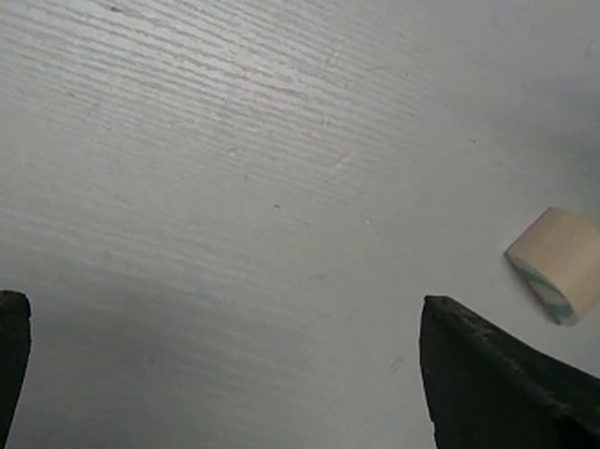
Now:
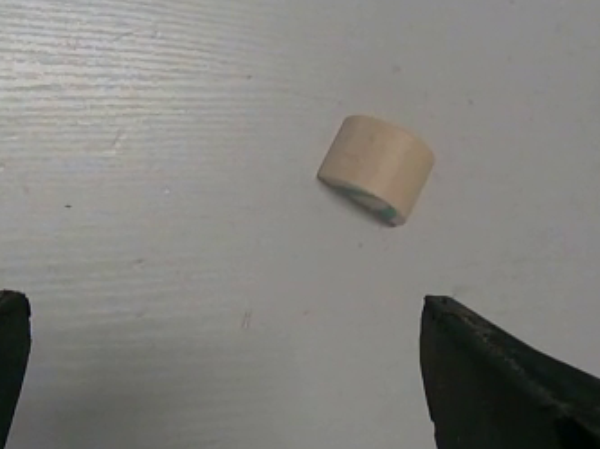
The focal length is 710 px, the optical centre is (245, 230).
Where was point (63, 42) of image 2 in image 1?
[323, 58]
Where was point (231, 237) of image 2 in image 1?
[408, 283]
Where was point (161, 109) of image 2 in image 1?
[386, 145]
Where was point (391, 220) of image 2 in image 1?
[559, 319]
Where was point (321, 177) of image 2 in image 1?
[508, 255]
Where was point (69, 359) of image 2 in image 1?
[229, 345]
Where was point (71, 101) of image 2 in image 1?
[311, 113]
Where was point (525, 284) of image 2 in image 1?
out of view
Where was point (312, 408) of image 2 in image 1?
out of view
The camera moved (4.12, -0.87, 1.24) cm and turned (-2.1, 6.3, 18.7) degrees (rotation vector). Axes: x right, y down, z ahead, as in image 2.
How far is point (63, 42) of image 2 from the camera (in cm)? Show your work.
Match in image 1: (323, 58)
Lens distortion: small
Without the rotation = (323, 58) rotated by (2.1, -6.3, -18.7) degrees = (182, 27)
Parallax in x = 182 - 63 = 119 px
Pixels from centre = 182 - 245 = -63 px
Depth = (focal length · move right - pixels from centre · move ahead) / parallax = (710 · 4.12 - (-63) · 1.24) / 119 = (2925.2 - (-78.12)) / 119 = 3003.32 / 119 = 25.2 cm
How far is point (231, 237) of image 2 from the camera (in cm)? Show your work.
Match in image 1: (408, 283)
Lens distortion: small
Without the rotation = (408, 283) rotated by (2.1, -6.3, -18.7) degrees = (333, 215)
Parallax in x = 333 - 231 = 102 px
Pixels from centre = 333 - 245 = 88 px
Depth = (focal length · move right - pixels from centre · move ahead) / parallax = (710 · 4.12 - 88 · 1.24) / 102 = (2925.2 - 109.12) / 102 = 2816.08 / 102 = 27.6 cm
